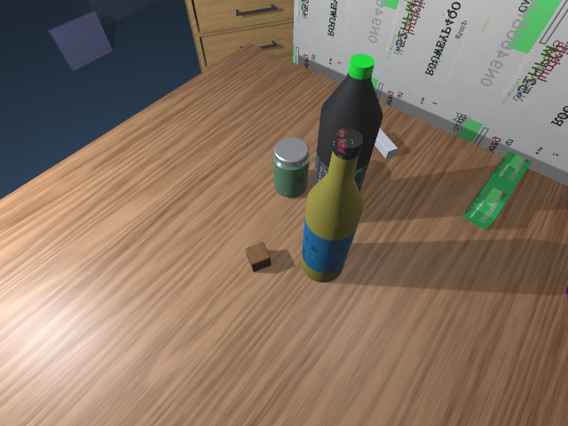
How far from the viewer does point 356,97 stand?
1.391ft

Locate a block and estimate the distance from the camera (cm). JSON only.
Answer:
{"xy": [385, 145], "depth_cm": 72.7}

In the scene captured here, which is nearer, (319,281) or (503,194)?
(319,281)

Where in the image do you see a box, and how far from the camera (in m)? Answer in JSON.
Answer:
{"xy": [496, 190], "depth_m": 0.635}

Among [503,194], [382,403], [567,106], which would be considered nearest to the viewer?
[382,403]

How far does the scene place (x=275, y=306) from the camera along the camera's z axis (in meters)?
0.549

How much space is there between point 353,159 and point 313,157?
39.1 cm

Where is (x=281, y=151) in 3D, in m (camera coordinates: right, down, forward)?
(-0.004, -0.112, 0.597)

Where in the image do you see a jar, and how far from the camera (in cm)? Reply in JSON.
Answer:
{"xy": [290, 167], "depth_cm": 59.7}

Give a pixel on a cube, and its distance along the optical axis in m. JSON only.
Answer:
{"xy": [258, 256], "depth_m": 0.563}

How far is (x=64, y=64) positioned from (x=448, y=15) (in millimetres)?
2525

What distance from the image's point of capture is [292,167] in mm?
597

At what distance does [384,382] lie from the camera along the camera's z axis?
1.592 feet

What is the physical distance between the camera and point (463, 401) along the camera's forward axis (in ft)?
1.545

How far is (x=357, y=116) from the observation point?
17.14 inches

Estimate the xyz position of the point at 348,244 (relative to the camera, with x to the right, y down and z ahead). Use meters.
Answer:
(0.093, 0.046, 0.477)

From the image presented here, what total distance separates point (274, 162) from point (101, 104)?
1.942 m

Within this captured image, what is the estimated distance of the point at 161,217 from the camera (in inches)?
25.54

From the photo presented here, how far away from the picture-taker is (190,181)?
70.0 centimetres

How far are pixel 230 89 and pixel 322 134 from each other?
0.492 m

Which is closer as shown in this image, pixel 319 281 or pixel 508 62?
pixel 319 281
